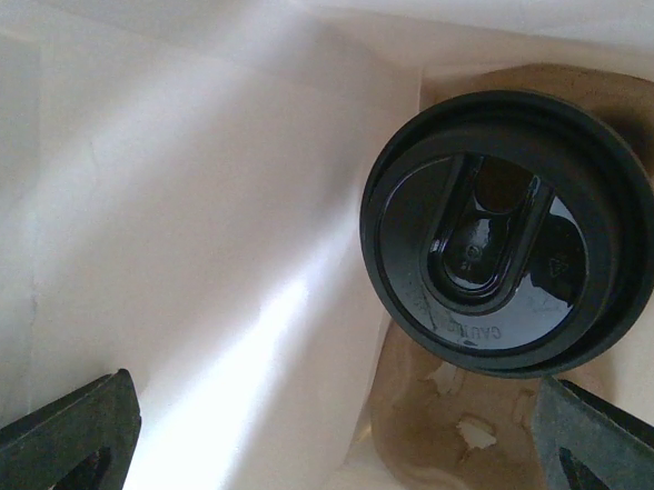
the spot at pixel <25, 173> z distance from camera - 7.5 centimetres.
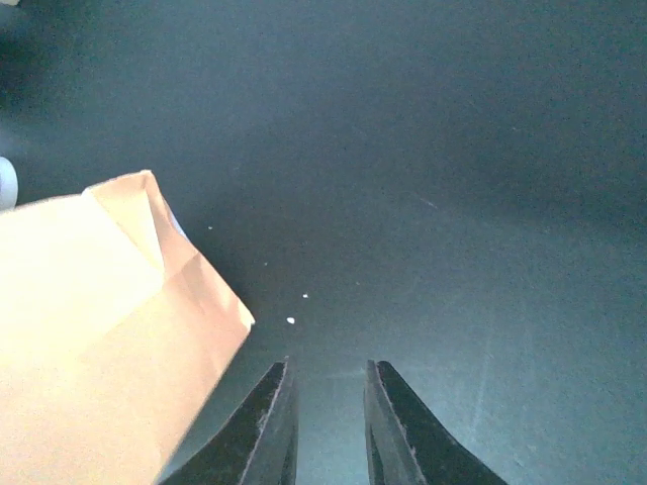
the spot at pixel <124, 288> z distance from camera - 16.2 centimetres.
